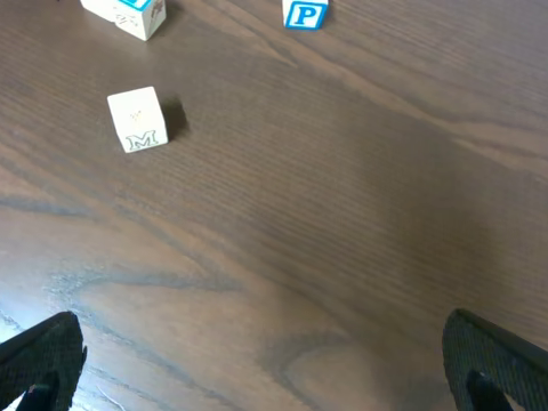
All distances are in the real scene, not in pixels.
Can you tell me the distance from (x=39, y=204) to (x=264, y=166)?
6.04 inches

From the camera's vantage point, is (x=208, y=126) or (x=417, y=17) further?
(x=417, y=17)

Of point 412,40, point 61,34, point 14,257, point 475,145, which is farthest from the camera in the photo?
point 412,40

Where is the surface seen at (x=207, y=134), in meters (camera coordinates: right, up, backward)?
(-0.049, 0.052, -0.270)

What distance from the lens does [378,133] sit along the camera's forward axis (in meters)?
0.30

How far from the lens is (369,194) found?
0.28 metres

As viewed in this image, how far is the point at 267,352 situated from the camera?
9.26 inches

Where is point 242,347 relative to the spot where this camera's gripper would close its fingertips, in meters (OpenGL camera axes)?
(-0.015, -0.055, -0.139)

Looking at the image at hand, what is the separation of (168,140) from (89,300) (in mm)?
119

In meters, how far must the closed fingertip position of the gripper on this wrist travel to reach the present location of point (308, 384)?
0.16

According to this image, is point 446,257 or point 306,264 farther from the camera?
point 446,257

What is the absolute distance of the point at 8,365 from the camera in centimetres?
7.0

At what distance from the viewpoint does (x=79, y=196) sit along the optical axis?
0.788 feet

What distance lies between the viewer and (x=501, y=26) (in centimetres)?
36.0

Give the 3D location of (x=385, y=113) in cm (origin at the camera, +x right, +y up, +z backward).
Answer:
(9.0, 7.5, -30.5)

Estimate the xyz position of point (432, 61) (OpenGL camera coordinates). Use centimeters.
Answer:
(13.9, 12.8, -33.1)

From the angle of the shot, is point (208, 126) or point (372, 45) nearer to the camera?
point (208, 126)

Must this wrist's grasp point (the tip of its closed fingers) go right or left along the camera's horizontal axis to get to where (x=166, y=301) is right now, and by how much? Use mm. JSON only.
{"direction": "left", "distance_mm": 64}

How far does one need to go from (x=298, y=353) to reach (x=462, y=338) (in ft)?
0.55

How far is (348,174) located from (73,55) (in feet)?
0.74

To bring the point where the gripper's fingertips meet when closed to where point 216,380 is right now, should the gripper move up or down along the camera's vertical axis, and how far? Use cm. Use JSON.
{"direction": "down", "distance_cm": 7.3}

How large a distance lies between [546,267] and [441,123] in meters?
0.14

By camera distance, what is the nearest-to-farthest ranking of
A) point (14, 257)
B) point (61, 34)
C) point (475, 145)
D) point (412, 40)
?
point (14, 257)
point (61, 34)
point (475, 145)
point (412, 40)

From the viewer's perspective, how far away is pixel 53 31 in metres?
0.27

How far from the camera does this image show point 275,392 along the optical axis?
9.04 inches

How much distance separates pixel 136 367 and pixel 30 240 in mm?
104

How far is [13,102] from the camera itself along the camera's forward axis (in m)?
0.25
